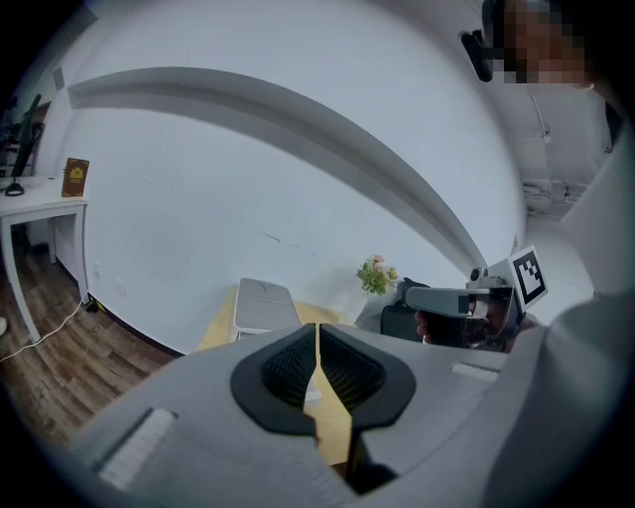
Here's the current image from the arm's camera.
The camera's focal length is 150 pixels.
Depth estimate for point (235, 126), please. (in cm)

48.5 cm

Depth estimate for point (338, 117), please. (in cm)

43.7 cm

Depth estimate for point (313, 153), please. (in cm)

58.9 cm

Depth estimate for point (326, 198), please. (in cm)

64.9 cm

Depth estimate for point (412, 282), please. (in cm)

76.5 cm

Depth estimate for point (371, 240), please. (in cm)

74.7 cm

